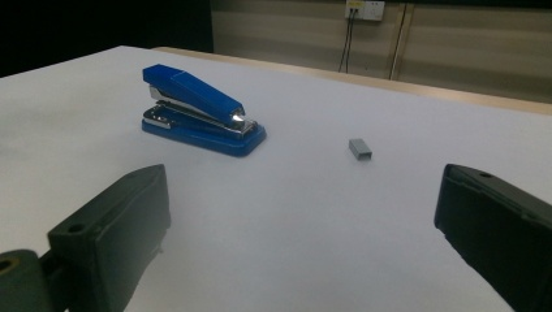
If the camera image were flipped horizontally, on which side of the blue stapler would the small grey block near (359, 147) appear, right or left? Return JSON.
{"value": "left"}
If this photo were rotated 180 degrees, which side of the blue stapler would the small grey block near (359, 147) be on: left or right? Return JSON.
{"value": "left"}
